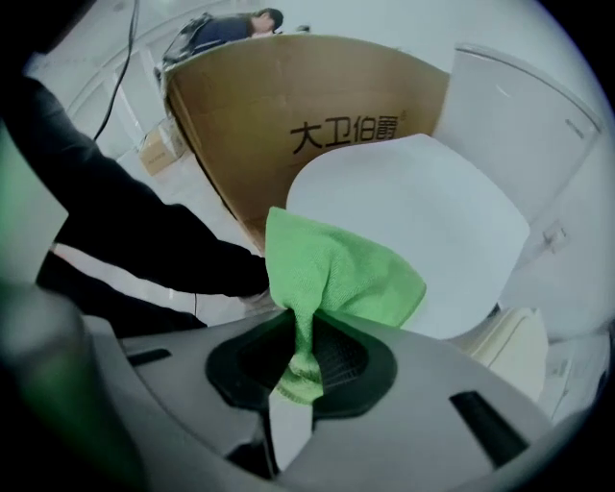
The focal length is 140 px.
Estimate depth: the cloth at (x=332, y=278). Give it in centimetres.

11.2 centimeters

How much distance separates the camera from the surface at (x=370, y=210)? Give it in centimetres.

17.6 centimeters

Length of the straight line joining the cloth at (x=332, y=278) and the surface at (x=356, y=339)? Give it in centimetres.

5.4 centimeters

Depth estimate for the surface at (x=360, y=223), please. Give it in centimetres.

16.8 centimeters

What's the depth to the surface at (x=348, y=113)? Give it in centimetres.

28.3 centimeters

What's the depth of the surface at (x=270, y=332) in this frame? Give it in centimetres.

7.4 centimeters

Tell me how far into the scene the surface at (x=356, y=339) sits, measured from the camera. Give it in centimetres.

6.2 centimeters

In terms of distance to the camera, which is greater: the surface at (x=421, y=195) or the surface at (x=232, y=187)?

the surface at (x=232, y=187)

